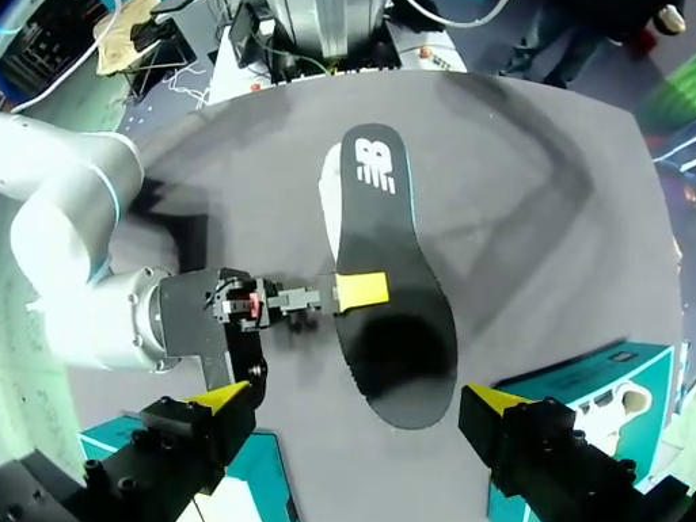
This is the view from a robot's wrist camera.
Point x=552, y=336 appears at a camera distance of 38.9 cm.
Point x=527, y=316 and the insole at x=394, y=232 are 33.2 cm apart.
Measured from the camera, the closer of the insole at x=394, y=232 and point x=428, y=214 is the insole at x=394, y=232.
The range from the camera to point x=409, y=213 is 22.0 cm.
Point x=421, y=156 lies at roughly 44.7 cm from the camera.
The depth of point x=375, y=439 is 38.0 cm.
The distance from the camera to point x=527, y=316 comes out to 39.8 cm.
The estimated depth of point x=478, y=221 from the camera is 42.6 cm.
